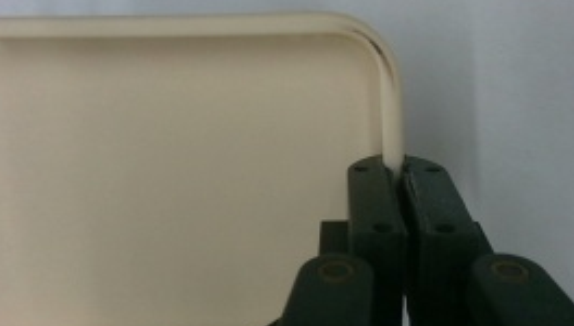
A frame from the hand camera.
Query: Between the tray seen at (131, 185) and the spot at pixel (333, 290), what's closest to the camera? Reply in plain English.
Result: Comparing the tray seen at (131, 185) and the spot at pixel (333, 290), the smaller distance from the camera belongs to the spot at pixel (333, 290).
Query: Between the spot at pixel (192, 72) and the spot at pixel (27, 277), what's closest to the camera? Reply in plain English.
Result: Comparing the spot at pixel (192, 72) and the spot at pixel (27, 277), the smaller distance from the camera belongs to the spot at pixel (192, 72).
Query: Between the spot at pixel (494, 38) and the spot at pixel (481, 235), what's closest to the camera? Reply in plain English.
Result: Comparing the spot at pixel (494, 38) and the spot at pixel (481, 235), the smaller distance from the camera belongs to the spot at pixel (481, 235).
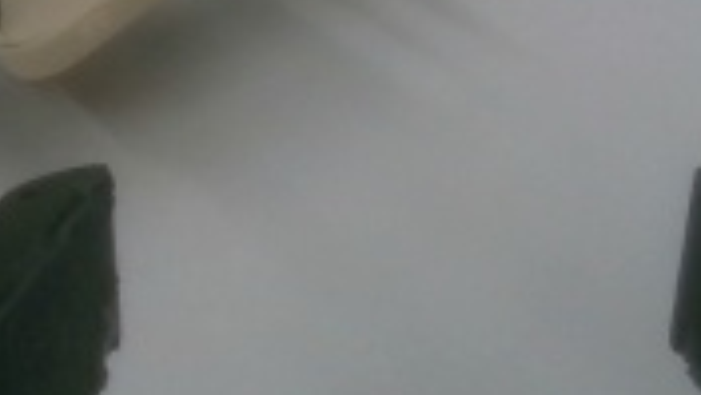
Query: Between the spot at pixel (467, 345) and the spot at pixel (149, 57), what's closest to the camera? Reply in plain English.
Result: Comparing the spot at pixel (467, 345) and the spot at pixel (149, 57), the smaller distance from the camera belongs to the spot at pixel (467, 345).
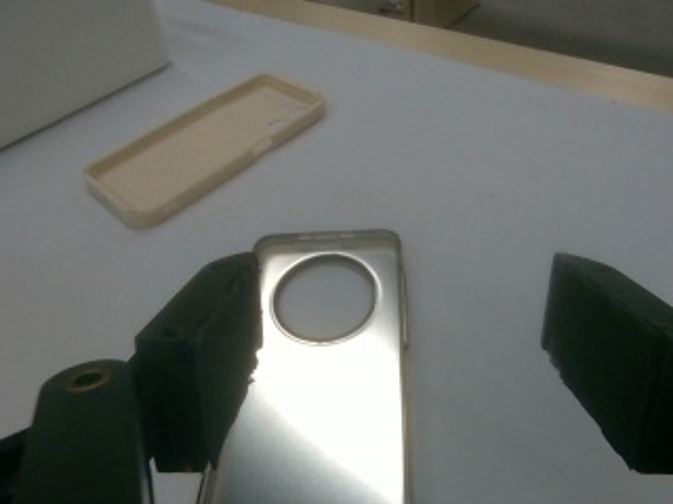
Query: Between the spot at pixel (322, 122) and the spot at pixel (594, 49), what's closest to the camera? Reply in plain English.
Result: Comparing the spot at pixel (322, 122) and the spot at pixel (594, 49), the smaller distance from the camera belongs to the spot at pixel (322, 122).
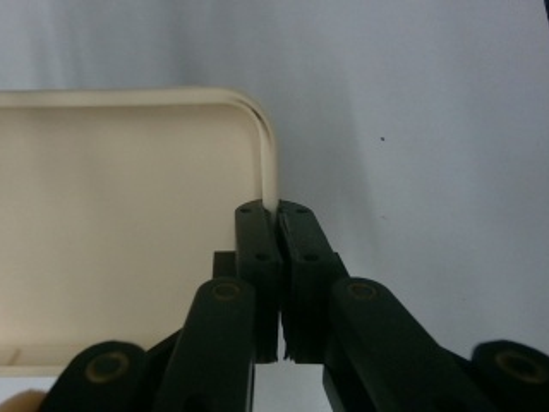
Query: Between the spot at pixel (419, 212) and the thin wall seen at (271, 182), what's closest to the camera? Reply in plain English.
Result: Comparing the spot at pixel (419, 212) and the thin wall seen at (271, 182), the smaller distance from the camera belongs to the thin wall seen at (271, 182).
